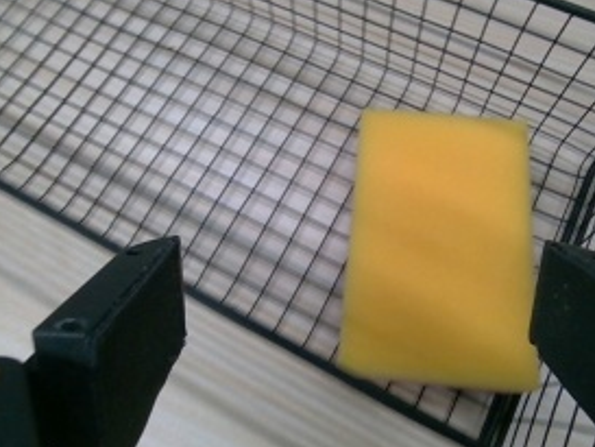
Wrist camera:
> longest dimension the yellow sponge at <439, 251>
106 millimeters.
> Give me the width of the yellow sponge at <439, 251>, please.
68 millimeters.
